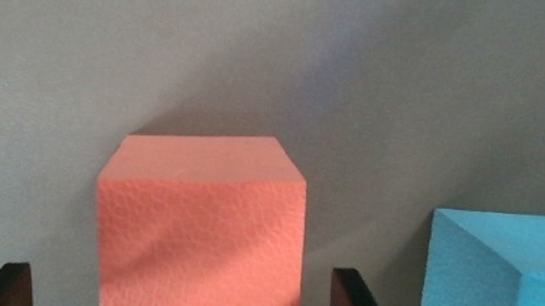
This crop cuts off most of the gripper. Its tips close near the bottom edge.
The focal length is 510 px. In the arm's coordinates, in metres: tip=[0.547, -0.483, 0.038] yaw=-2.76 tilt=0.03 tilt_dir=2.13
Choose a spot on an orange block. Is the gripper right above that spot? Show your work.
Orange block: pixel (198, 252)
Where the gripper would land: (182, 293)
Offset right in the image ≈ 0.006 m
Offset up in the image ≈ 0.021 m
Image right, in the arm's axes = (cos(yaw), sin(yaw)) = (cos(-2.76), sin(-2.76)) = (-0.928, -0.372)
Image up, in the arm's axes = (-sin(yaw), cos(yaw)) = (0.372, -0.928)
Move = offset right × image right + offset up × image up = 0.006 × (-0.928, -0.372) + 0.021 × (0.372, -0.928) = (0.002, -0.022) m
Target = tip + move = (0.547, -0.483) + (0.002, -0.022) = (0.549, -0.505) m
Distance to move = √(0.002² + (-0.022)²) = 0.022 m
Lined up (within 0.02 m)? 0.022 ≥ 0.02, so no
